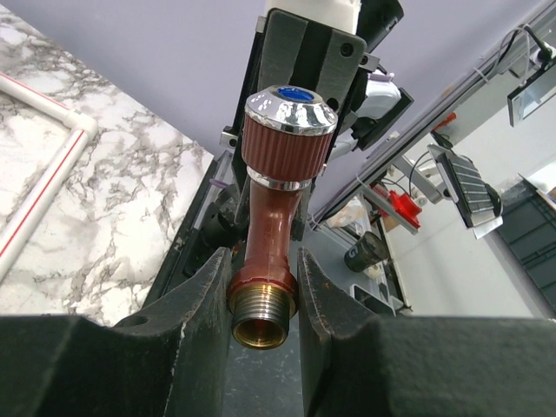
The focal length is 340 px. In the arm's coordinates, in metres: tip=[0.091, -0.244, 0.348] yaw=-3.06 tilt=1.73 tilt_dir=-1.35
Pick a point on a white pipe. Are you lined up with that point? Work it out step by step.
White pipe: at (14, 236)
Where the gripper would land if lowered straight down: (265, 255)
Error right in the image ≈ -0.140 m
Error up in the image ≈ 0.188 m
Image right, in the arm's axes = (cos(yaw), sin(yaw)) = (cos(-3.06), sin(-3.06)) = (-0.997, -0.082)
Image up, in the arm's axes = (-sin(yaw), cos(yaw)) = (0.082, -0.997)
Move = error right · image right + error up · image up = -0.140 · (-0.997, -0.082) + 0.188 · (0.082, -0.997) = (0.155, -0.176) m
Goal = tip + move = (0.091, -0.244) + (0.155, -0.176) = (0.246, -0.420) m
Distance to move = √(0.155² + (-0.176)²) = 0.235 m
Lined up (within 0.02 m)? 0.235 ≥ 0.02, so no
